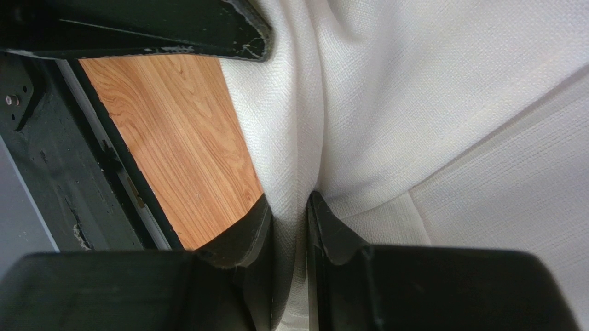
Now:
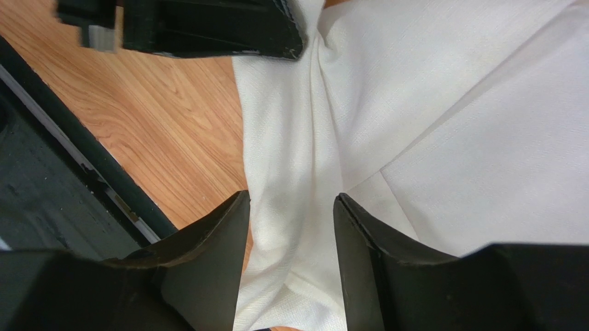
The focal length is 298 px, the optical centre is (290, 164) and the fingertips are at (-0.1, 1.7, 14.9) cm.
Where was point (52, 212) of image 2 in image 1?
[71, 184]
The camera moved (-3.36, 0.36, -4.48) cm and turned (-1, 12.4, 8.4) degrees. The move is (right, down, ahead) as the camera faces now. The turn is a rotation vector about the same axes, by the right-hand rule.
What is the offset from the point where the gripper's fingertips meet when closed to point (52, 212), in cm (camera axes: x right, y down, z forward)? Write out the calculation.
Same point in image 1: (71, 184)
Lens distortion: small
With the camera's turn undone = (71, 184) rotated by (1, -12.4, -8.4) degrees = (-42, 227)
Parallax in x = -42 - 52 = -94 px
Pixels from centre = -42 - 290 = -332 px
Depth = (focal length · move right - pixels from centre · move ahead) / parallax = (298 · (-3.36) - (-332) · (-4.48)) / (-94) = (-1001.28 - 1487.36) / (-94) = -2488.64 / (-94) = 26.5 cm
Right of the camera ≈ -21.5 cm
Down from the camera ≈ 4.3 cm
From the fingertips = (right, down, depth) - fingertips = (-21.5, 4.3, 26.5) - (-0.1, 1.7, 14.9) = (-21.4, 2.6, 11.6) cm
Between the fingers? no
